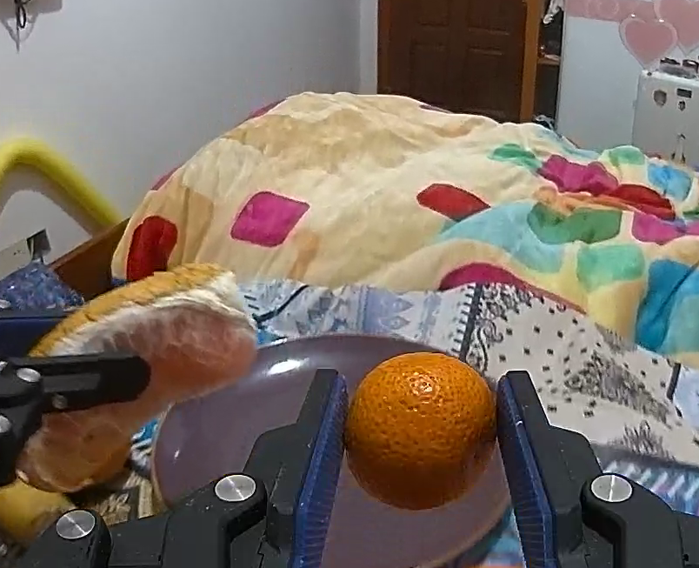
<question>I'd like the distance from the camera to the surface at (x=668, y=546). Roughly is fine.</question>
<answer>~6 centimetres</answer>
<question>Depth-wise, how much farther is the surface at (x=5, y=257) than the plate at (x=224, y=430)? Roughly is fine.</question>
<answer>~91 centimetres</answer>
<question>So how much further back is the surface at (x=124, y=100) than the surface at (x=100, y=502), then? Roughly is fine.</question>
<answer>~120 centimetres</answer>
